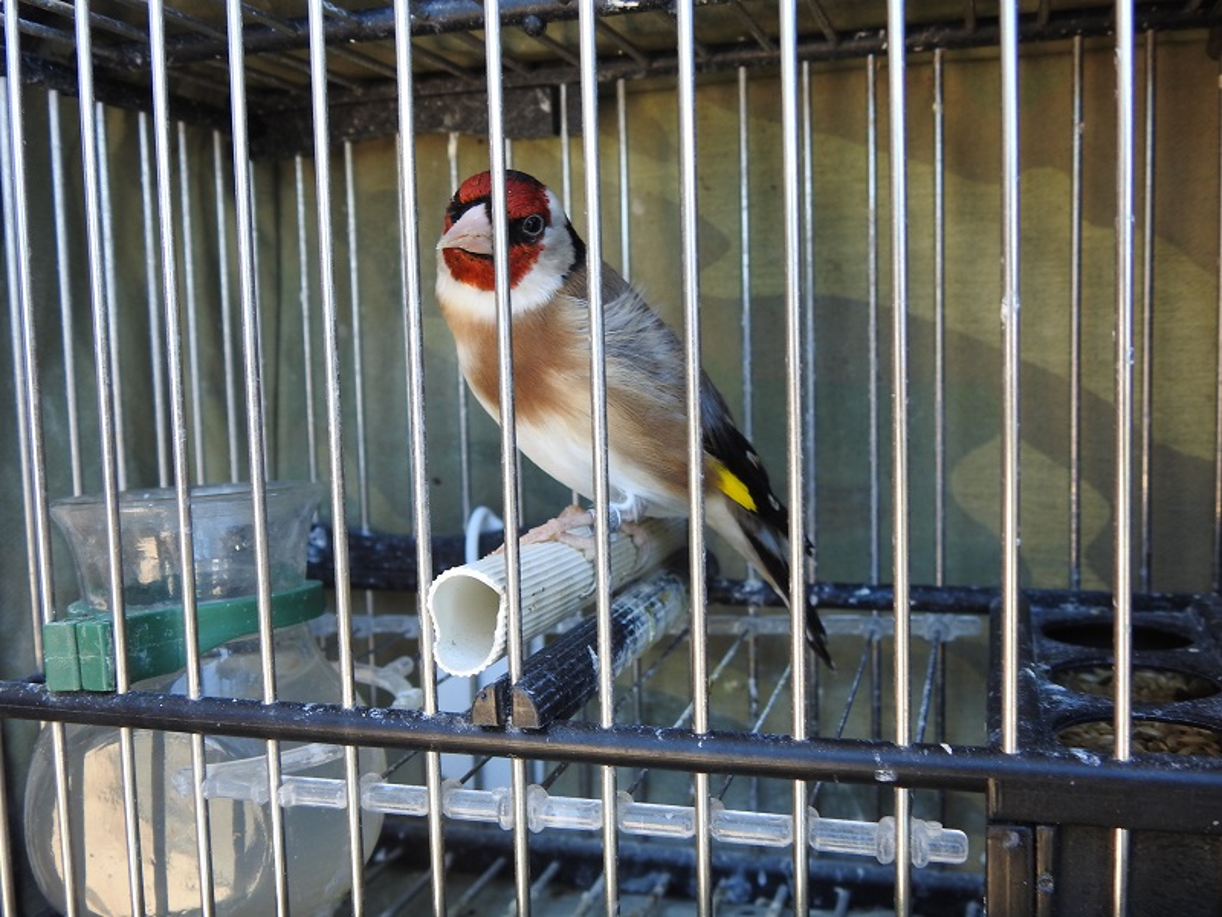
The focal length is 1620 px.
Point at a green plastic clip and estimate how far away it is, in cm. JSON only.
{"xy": [156, 638], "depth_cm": 28.9}
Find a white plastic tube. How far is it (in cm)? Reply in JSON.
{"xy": [544, 590], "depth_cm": 27.9}
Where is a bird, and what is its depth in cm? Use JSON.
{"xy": [628, 376], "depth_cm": 33.5}
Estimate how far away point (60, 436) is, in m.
0.354
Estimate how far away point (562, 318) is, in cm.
33.5
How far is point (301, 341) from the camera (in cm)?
42.1
